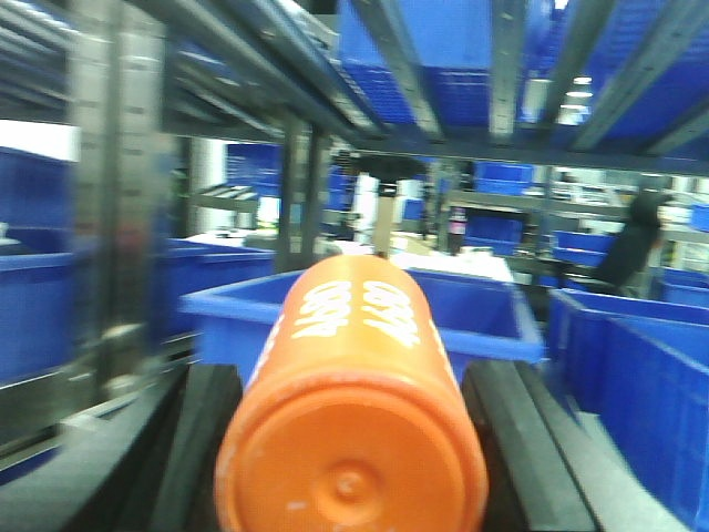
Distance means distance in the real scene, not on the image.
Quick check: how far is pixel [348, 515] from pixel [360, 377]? about 2.1 centimeters
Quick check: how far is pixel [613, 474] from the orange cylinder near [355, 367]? about 4.0 centimeters
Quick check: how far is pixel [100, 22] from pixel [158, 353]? about 40.5 centimeters
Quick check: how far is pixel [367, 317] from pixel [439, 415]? about 3.0 centimeters
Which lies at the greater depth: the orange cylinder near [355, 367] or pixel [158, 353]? pixel [158, 353]
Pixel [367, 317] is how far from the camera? about 11.0 centimeters
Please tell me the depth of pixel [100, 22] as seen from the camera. about 62.8 centimeters
